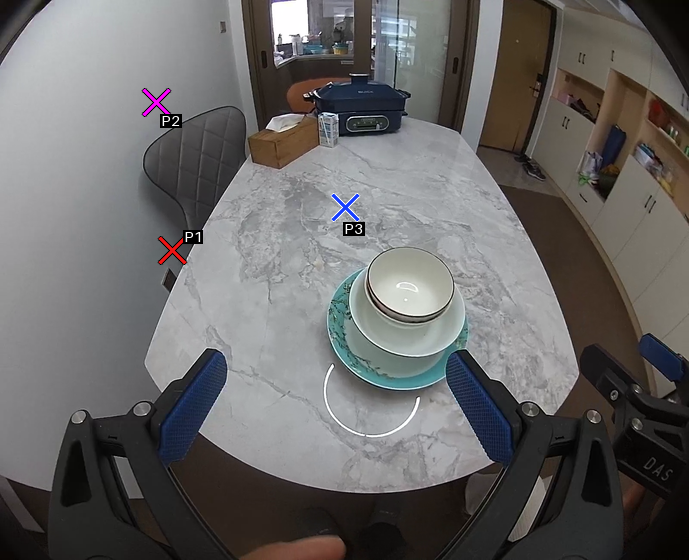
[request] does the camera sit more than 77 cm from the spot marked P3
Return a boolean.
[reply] False
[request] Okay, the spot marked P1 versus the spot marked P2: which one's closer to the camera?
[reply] spot marked P2
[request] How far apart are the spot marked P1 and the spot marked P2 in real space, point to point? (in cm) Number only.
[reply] 68.7
